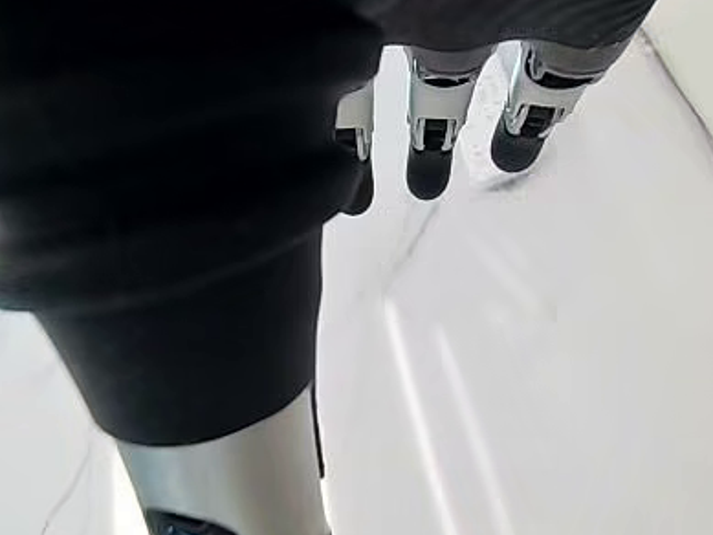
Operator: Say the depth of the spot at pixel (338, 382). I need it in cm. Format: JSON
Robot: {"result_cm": 65.6}
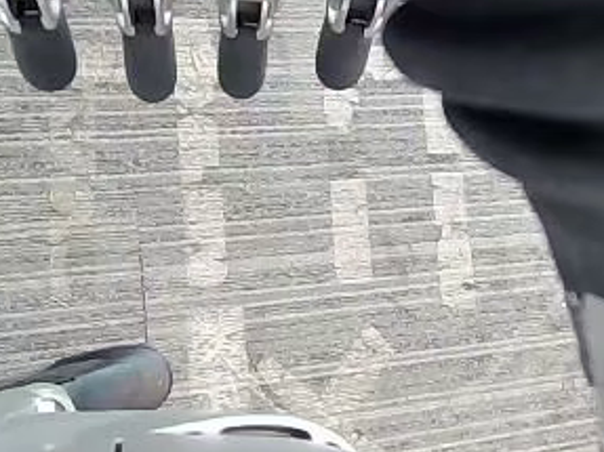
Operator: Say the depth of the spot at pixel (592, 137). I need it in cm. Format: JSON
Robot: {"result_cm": 6.4}
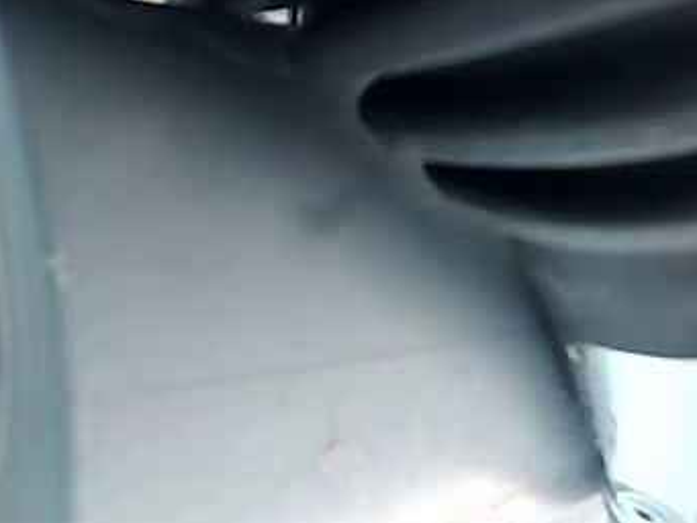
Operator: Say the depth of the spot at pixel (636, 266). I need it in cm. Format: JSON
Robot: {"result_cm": 6.7}
